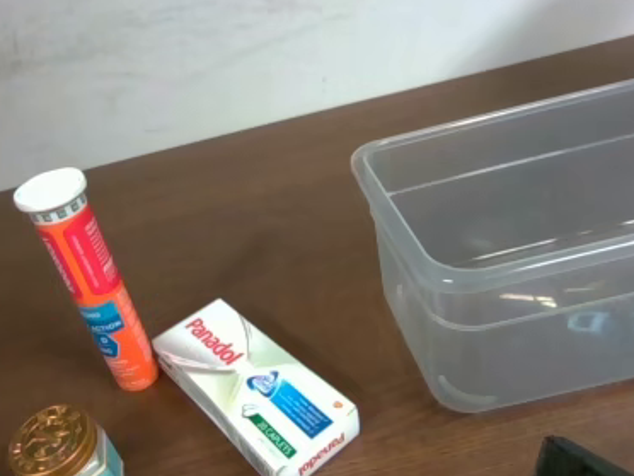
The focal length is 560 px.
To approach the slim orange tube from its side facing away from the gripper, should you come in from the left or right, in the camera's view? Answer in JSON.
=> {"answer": "left"}
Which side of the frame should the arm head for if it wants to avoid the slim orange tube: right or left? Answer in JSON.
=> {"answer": "right"}
